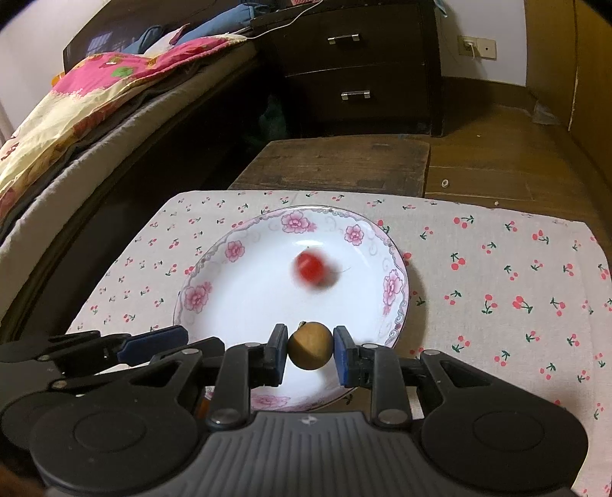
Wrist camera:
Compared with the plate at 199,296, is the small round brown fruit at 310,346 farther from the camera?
no
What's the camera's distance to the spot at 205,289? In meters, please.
0.248
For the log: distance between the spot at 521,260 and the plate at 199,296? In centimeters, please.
28.9
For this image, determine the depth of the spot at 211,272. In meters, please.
0.256
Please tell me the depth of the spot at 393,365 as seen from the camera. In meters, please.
0.083
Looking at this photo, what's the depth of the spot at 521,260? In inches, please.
7.8
